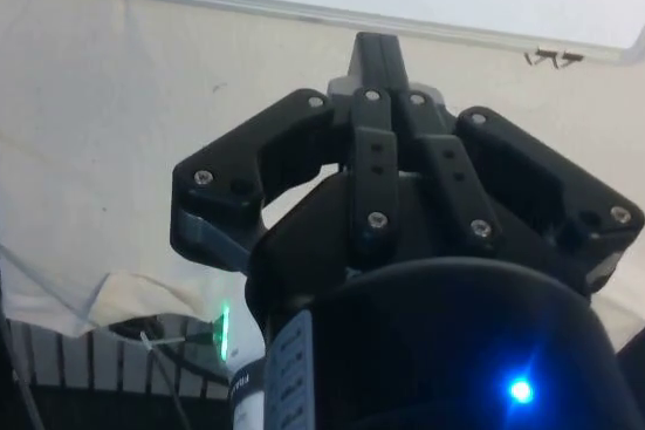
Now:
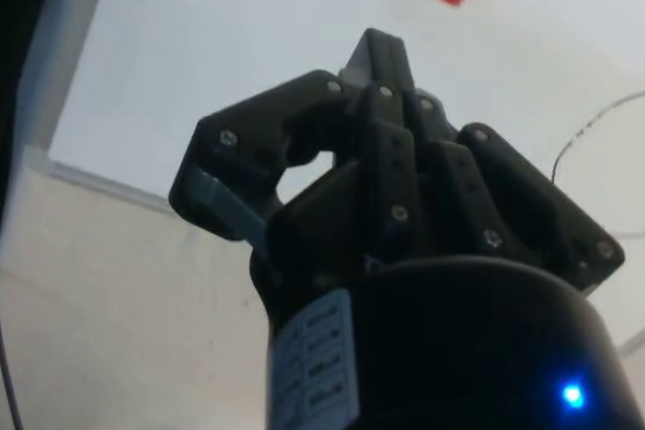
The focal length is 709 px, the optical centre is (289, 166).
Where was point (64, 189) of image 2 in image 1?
out of view
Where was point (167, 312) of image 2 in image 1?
[146, 117]
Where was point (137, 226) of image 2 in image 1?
[73, 18]
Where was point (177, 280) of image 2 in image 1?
[138, 76]
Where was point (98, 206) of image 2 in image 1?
[28, 2]
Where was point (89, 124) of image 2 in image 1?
out of view
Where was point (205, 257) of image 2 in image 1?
[152, 40]
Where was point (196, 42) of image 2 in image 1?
out of view
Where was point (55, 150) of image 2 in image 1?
out of view
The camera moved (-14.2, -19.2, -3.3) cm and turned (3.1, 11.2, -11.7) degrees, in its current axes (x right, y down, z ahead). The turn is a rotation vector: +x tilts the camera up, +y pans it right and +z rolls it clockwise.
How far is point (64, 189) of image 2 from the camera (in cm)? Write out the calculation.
In image 1: out of view, so can't triangulate
Depth by eye ~ 57.5 cm
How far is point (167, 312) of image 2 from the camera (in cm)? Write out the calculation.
In image 1: (146, 117)
Lens distortion: small
With the camera's turn undone = (146, 117) rotated by (-3.1, -11.2, 11.7) degrees = (6, 109)
Shift in y = 109 - 312 = -203 px
Pixels from centre = 109 - 166 = -57 px
Depth = (focal length * move down - pixels from centre * move ahead) / shift = (709 * (-19.2) - (-57) * (-3.3)) / (-203) = (-13612.8 - 188.1) / (-203) = -13800.9 / (-203) = 68.0 cm
